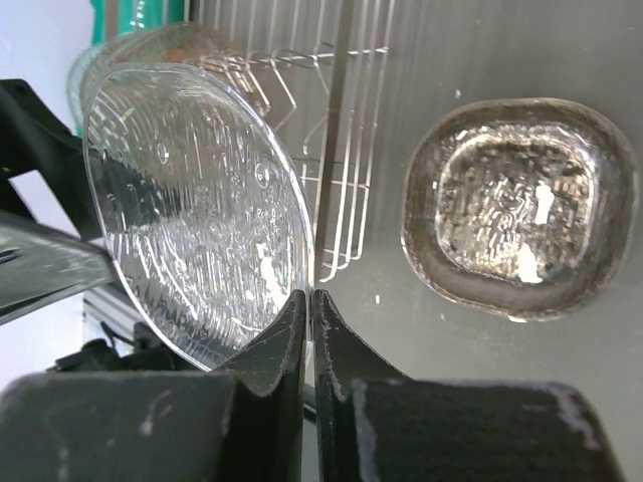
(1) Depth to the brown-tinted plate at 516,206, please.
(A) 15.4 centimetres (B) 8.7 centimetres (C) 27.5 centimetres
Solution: (C)
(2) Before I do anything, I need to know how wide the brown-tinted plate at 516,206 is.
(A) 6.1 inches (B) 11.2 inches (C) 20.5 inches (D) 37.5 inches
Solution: (A)
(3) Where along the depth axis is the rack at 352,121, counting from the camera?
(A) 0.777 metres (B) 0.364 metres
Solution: (B)
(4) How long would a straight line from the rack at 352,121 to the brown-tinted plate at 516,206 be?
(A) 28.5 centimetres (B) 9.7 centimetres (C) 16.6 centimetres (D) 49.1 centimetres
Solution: (C)
